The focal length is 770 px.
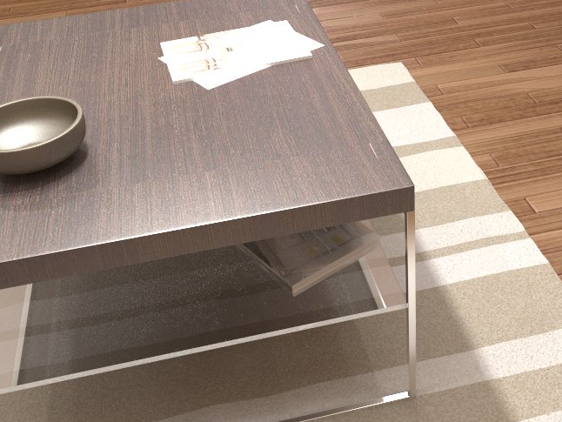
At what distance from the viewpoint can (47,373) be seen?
58.4 inches

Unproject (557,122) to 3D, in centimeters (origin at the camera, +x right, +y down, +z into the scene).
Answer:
(94, -30, 254)

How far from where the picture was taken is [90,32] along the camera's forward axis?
6.81ft

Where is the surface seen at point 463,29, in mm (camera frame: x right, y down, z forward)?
(784, -783, 3240)

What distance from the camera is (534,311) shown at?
1833 mm

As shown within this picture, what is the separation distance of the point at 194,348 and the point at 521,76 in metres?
1.88

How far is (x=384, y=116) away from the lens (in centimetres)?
267

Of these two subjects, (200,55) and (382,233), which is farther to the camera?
(382,233)

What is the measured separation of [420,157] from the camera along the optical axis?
243 cm

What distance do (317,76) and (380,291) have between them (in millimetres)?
515

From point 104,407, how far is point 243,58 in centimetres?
85

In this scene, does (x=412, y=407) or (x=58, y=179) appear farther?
(x=412, y=407)

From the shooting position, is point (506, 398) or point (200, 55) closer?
point (506, 398)

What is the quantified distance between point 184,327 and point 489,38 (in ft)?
7.00

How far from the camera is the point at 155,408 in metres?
1.73

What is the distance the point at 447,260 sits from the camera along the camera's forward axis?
6.62 ft

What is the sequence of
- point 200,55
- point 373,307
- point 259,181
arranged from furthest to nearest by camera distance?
point 200,55 → point 373,307 → point 259,181

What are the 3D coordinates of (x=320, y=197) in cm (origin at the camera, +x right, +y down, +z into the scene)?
(7, -2, 135)

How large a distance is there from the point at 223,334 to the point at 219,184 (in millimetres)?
303

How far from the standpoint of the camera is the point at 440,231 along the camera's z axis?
6.96 ft

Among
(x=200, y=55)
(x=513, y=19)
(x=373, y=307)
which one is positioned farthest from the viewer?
(x=513, y=19)

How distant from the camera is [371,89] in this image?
9.36ft

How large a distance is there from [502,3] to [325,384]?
2348 mm
